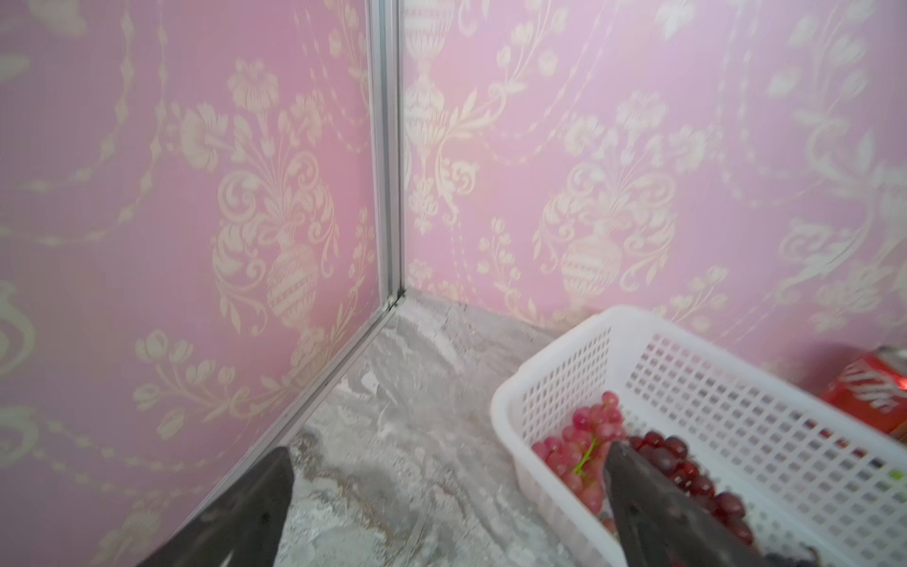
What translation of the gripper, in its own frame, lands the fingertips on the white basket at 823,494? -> right 34.3 cm, then down 20.9 cm, then forward 11.4 cm
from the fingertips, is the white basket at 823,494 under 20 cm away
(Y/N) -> N
